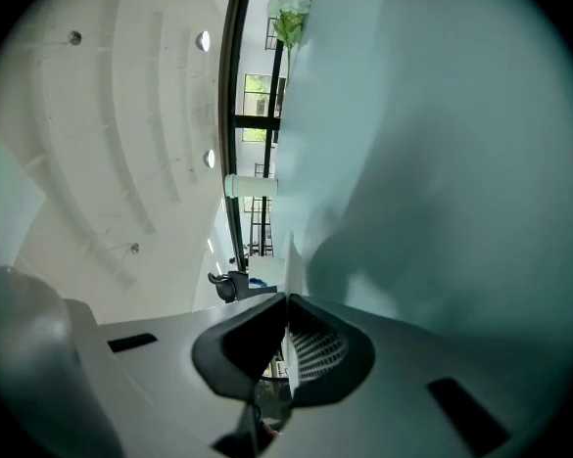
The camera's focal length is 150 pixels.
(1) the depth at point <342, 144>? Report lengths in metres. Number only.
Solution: 0.122
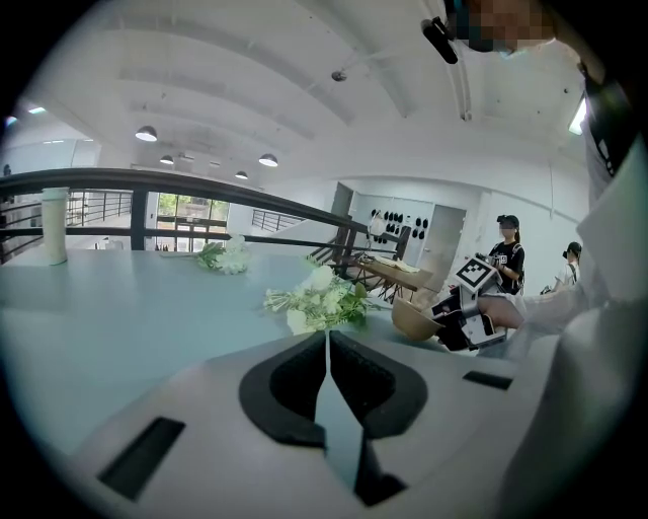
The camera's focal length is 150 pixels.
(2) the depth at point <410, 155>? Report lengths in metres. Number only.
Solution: 2.355
